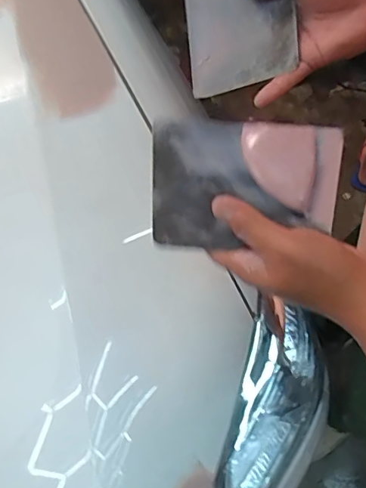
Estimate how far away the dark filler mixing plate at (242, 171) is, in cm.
35.9
